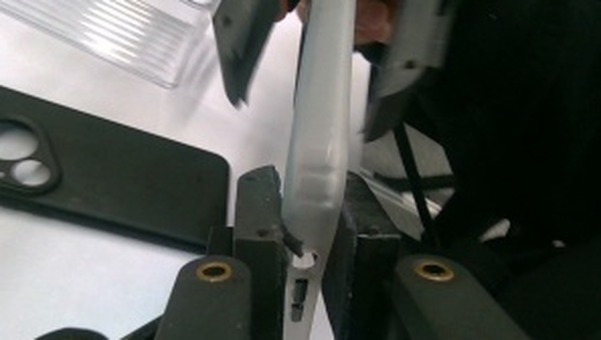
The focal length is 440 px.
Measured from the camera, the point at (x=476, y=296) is 0.069 m away.
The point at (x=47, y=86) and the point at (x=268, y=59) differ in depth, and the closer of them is the point at (x=47, y=86).
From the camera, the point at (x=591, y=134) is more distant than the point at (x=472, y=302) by 0.261 m.
